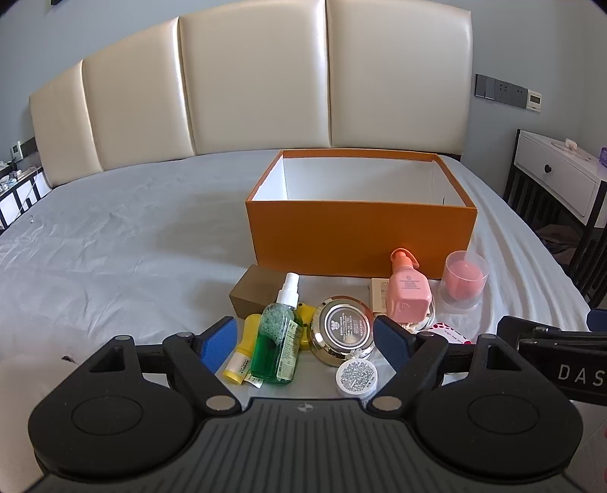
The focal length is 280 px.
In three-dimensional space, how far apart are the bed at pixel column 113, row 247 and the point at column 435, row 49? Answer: 38.9 inches.
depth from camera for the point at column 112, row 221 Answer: 23.0 inches.
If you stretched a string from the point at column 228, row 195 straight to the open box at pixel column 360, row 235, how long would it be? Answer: 15.4 inches.
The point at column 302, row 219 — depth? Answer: 13.6 inches.
